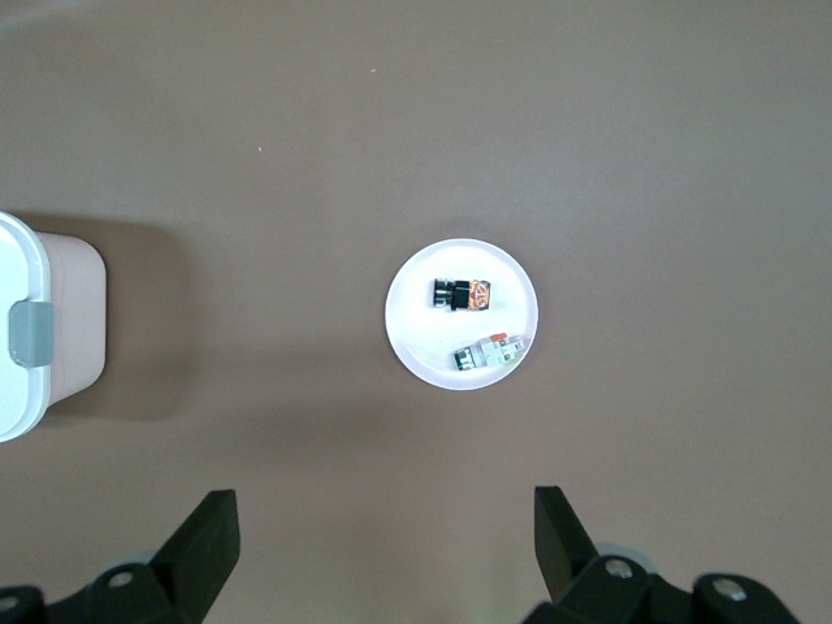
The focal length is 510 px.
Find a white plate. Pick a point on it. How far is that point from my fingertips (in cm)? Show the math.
Where the fingertips would meet: pixel (385, 497), depth ≈ 16.4 cm
White plate: pixel (425, 334), depth ≈ 62.9 cm
Ahead = object depth − fingertip depth = 62.9 − 16.4 = 46.5 cm
Right of the fingertips ≈ 1.9 cm
Down from the fingertips ≈ -3.4 cm
Distance = √(ahead² + right² + down²) = √(46.5² + 1.9² + (-3.4)²) = 46.7 cm
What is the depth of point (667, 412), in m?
0.630
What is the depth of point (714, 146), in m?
0.595
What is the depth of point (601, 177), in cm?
60.4
